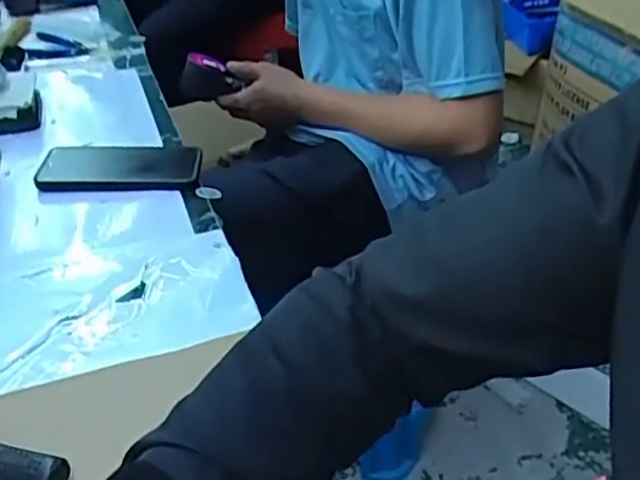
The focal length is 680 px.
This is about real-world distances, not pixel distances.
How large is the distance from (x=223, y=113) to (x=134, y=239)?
43.5 cm

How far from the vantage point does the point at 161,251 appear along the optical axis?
0.627m

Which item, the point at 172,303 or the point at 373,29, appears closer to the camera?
the point at 172,303

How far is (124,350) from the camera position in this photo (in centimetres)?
52.1

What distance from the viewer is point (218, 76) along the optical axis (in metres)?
1.019

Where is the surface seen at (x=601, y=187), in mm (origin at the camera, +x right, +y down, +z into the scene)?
(108, -20, 262)

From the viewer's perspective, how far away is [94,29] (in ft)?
3.663

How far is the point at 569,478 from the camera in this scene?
4.152 ft

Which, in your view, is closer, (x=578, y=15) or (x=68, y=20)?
(x=68, y=20)

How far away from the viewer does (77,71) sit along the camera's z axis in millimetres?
990

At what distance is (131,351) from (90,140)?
1.367 ft

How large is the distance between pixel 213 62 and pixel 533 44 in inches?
51.05

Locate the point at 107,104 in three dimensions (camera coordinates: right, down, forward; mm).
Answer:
(-288, -185, 929)

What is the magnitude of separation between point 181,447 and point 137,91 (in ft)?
2.413

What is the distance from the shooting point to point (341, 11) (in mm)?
912

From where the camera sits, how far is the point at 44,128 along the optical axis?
0.847 meters

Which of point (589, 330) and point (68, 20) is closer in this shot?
point (589, 330)

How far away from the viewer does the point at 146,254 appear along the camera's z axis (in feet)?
2.050

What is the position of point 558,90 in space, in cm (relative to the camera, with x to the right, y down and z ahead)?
(60.4, -37.8, 172.8)

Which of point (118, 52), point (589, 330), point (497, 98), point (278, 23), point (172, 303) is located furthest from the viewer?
point (278, 23)

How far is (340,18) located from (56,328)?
577 mm

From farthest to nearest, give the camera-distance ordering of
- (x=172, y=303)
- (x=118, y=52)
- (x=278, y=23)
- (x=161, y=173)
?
1. (x=278, y=23)
2. (x=118, y=52)
3. (x=161, y=173)
4. (x=172, y=303)

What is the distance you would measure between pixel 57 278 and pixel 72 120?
343 millimetres
